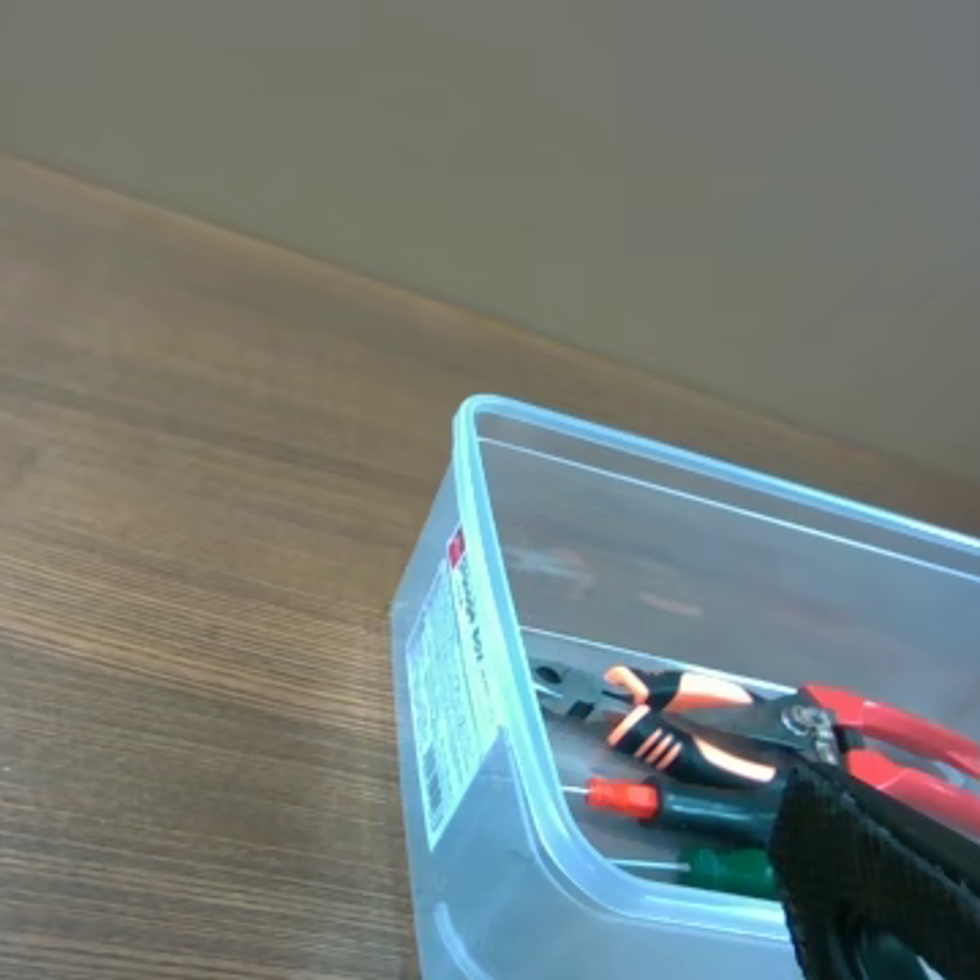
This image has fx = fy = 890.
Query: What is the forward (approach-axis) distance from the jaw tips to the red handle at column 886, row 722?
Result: 23.7 centimeters
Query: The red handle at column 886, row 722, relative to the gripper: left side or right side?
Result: right
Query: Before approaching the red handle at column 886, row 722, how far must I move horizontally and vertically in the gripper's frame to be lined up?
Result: right 23.3 centimeters, down 19.3 centimeters
